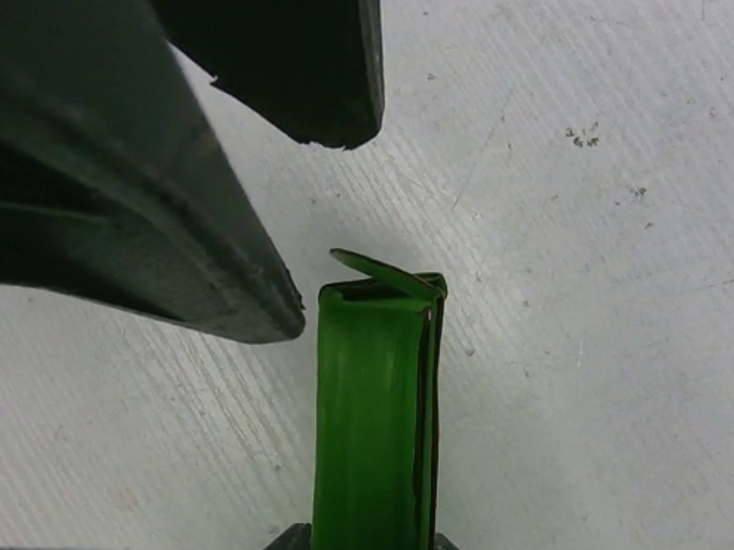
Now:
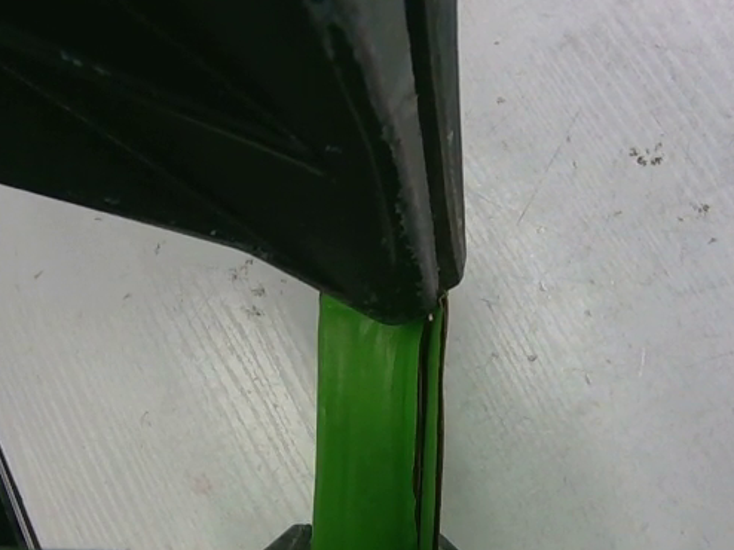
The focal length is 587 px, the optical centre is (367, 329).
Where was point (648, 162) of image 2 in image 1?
[584, 143]
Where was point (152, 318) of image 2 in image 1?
[60, 323]
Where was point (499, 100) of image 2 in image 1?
[430, 76]
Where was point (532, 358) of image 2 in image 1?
[470, 353]
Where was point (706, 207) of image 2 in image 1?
[642, 190]
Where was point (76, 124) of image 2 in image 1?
moved
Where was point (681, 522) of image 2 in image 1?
[620, 511]
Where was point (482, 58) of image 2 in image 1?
[410, 30]
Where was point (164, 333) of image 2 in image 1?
[75, 339]
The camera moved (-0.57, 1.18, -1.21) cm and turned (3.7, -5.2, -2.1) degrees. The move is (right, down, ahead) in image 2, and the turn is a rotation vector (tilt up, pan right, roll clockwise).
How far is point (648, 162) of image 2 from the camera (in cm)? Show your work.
In image 1: (584, 143)
Lens distortion: small
With the camera's turn undone = (584, 143) rotated by (-3.7, 5.2, 2.1) degrees = (648, 187)
Disparity in y = 187 − 162 = 25 px
Pixels from centre = 187 − 329 = -142 px
Depth = (focal length × move down − pixels from centre × move ahead) / disparity = (587 × 1.18 − (-142) × (-1.21)) / 25 = (692.66 − 171.82) / 25 = 520.84 / 25 = 20.8 cm
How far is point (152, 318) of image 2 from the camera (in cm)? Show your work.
In image 1: (60, 323)
Lens distortion: small
With the camera's turn undone = (60, 323) rotated by (-3.7, 5.2, 2.1) degrees = (124, 351)
Disparity in y = 351 − 318 = 33 px
Pixels from centre = 351 − 329 = 22 px
Depth = (focal length × move down − pixels from centre × move ahead) / disparity = (587 × 1.18 − 22 × (-1.21)) / 33 = (692.66 − (-26.62)) / 33 = 719.28 / 33 = 21.8 cm
